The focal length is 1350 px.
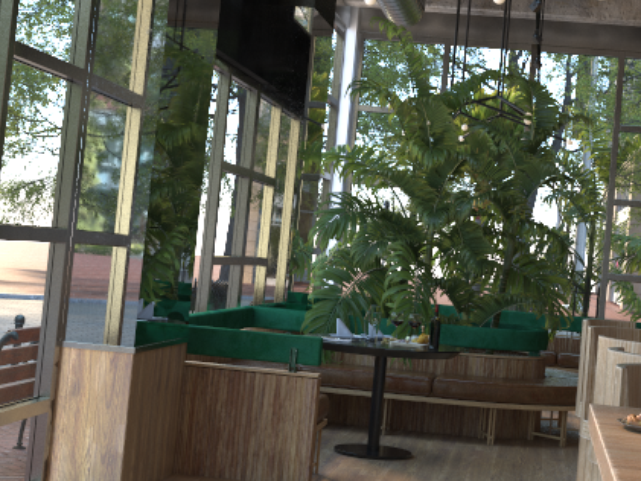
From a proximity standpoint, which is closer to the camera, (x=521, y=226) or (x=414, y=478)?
(x=414, y=478)

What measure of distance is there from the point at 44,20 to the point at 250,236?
460 cm

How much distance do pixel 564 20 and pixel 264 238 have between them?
16.4ft

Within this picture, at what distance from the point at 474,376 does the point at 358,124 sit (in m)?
5.31

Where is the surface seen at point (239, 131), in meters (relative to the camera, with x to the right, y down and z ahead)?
(-0.63, -0.86, 10.64)

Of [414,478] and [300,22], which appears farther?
[300,22]

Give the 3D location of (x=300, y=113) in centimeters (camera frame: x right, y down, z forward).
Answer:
(-16, -102, 1086)

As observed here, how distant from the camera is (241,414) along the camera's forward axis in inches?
309

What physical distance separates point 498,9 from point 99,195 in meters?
7.93

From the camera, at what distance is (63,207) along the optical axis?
6918mm

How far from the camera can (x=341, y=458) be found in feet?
29.2

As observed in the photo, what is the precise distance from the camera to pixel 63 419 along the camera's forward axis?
6.96 metres

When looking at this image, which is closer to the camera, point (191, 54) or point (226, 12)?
point (191, 54)

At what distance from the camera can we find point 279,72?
10.9 meters

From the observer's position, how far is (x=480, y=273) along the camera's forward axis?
1049 centimetres

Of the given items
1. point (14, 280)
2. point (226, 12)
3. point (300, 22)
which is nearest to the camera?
point (14, 280)

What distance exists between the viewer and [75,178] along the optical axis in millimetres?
6946

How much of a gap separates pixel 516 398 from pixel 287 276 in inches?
82.8

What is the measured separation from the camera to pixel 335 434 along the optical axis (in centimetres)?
1002

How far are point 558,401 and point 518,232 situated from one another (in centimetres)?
165

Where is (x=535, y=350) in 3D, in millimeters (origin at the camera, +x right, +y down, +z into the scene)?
(1708, 875, 10696)

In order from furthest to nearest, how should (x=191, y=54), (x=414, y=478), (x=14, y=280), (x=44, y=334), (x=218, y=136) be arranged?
(x=218, y=136), (x=414, y=478), (x=191, y=54), (x=44, y=334), (x=14, y=280)

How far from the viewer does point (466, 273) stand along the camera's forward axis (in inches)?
437
